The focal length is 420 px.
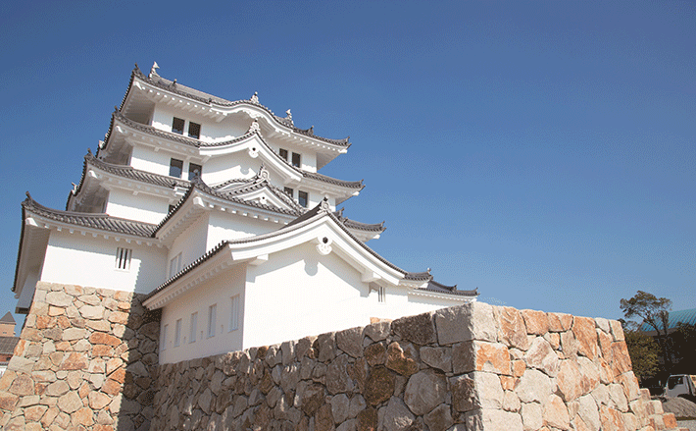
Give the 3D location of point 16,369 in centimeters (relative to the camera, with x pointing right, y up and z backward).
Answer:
(-907, -421, -1159)

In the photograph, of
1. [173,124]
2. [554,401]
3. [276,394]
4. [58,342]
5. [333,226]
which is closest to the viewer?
[554,401]

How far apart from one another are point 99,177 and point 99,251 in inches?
109

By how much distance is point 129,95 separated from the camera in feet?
58.5

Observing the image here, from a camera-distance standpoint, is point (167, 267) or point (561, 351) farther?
point (167, 267)

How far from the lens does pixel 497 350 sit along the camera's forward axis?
3.81 metres

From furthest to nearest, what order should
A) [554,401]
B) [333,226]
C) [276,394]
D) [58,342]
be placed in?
1. [58,342]
2. [333,226]
3. [276,394]
4. [554,401]

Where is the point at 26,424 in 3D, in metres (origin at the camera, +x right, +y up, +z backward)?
(-8.70, -5.66, -11.48)

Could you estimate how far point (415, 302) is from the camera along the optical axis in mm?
18906

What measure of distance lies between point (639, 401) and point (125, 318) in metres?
13.5

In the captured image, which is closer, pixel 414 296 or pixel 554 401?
pixel 554 401

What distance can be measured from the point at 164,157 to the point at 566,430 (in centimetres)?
1679

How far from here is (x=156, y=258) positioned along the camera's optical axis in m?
14.5

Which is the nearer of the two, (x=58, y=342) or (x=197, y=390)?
(x=197, y=390)

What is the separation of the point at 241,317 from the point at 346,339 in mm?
3640

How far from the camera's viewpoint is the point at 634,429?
508 cm

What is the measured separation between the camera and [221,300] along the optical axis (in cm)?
922

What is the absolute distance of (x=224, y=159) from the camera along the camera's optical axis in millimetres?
17109

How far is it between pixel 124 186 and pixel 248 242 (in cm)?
949

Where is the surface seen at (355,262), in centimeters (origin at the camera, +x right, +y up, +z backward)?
(16, -102, -915)

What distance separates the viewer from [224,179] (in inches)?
668

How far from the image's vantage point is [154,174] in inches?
645

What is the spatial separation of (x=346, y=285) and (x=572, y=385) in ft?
17.2
